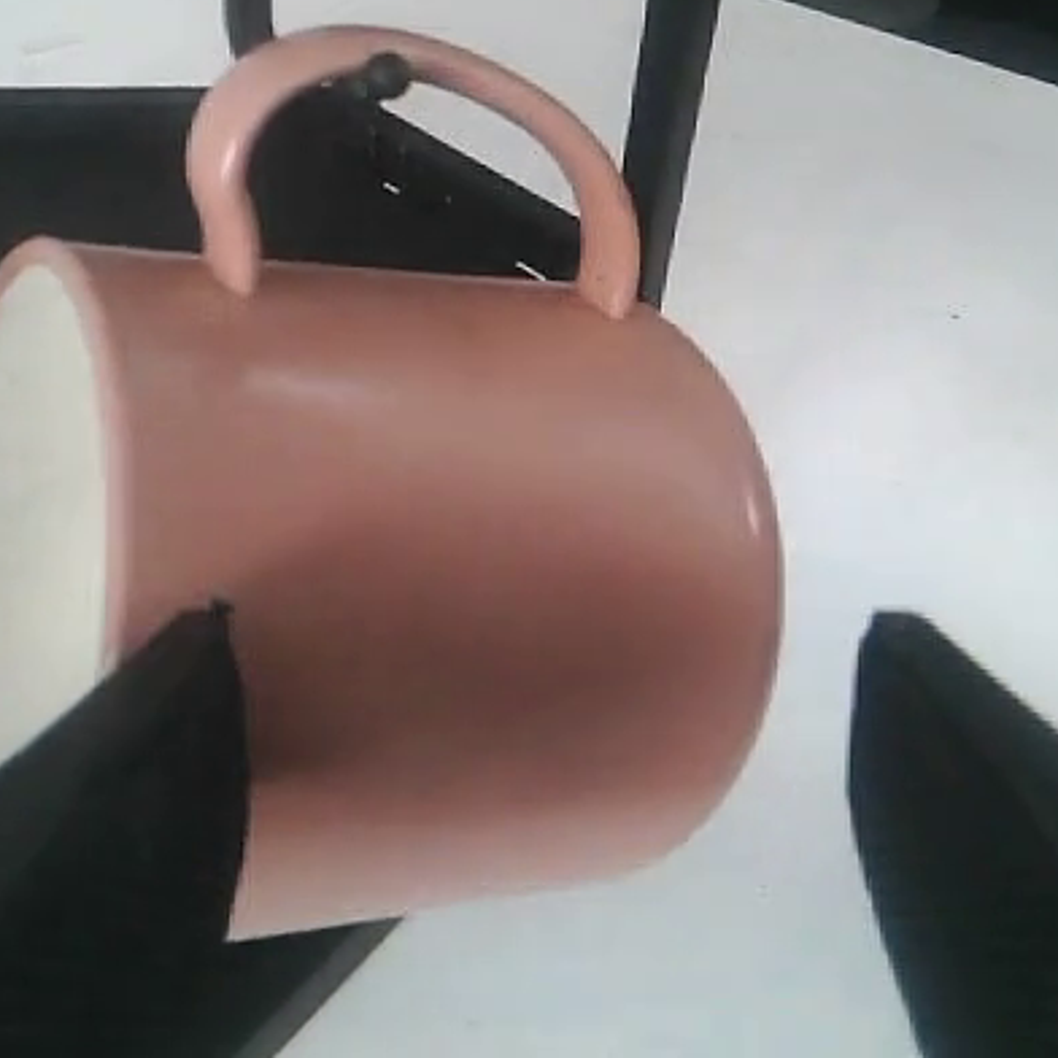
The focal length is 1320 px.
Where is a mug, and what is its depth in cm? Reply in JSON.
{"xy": [473, 511], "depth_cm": 14.0}
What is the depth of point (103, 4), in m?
0.742
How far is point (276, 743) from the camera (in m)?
0.127
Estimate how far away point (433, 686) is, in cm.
13.6
